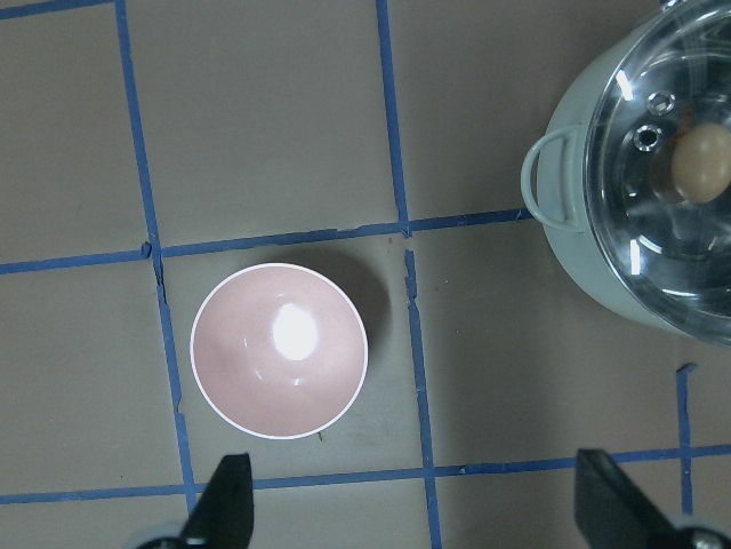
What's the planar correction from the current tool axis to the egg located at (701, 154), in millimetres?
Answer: right by 234 mm, then up by 122 mm
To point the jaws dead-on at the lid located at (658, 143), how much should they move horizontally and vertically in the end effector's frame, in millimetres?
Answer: right by 216 mm, then up by 134 mm
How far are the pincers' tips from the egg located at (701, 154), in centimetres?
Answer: approximately 35.7 cm
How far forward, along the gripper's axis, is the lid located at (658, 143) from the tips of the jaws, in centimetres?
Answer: approximately 26.9 cm
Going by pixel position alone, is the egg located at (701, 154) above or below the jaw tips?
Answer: above
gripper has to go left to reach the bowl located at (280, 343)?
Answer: yes
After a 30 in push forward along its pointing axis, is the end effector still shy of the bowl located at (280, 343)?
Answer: no
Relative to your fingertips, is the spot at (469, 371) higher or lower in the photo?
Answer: higher
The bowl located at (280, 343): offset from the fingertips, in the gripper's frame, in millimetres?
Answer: left by 97 mm, then down by 43 mm, then forward by 340 mm
